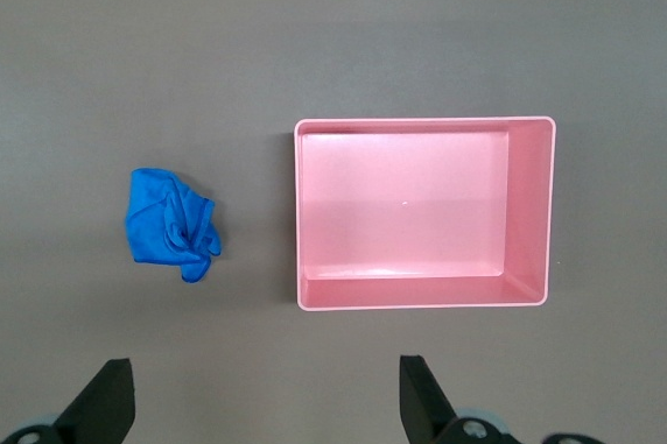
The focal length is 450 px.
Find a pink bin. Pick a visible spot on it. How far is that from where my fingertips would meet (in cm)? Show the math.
Where the fingertips would meet: pixel (267, 365), depth ≈ 16.4 cm
Pink bin: pixel (422, 213), depth ≈ 65.2 cm
Forward = object depth − fingertip depth = 65.2 − 16.4 = 48.8 cm
Right of the fingertips ≈ 19.3 cm
Down from the fingertips ≈ -4.1 cm
Total distance = √(forward² + right² + down²) = √(48.8² + 19.3² + (-4.1)²) = 52.6 cm
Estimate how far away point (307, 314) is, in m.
0.669
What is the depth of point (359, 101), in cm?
63.1
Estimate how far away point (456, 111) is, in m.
0.633
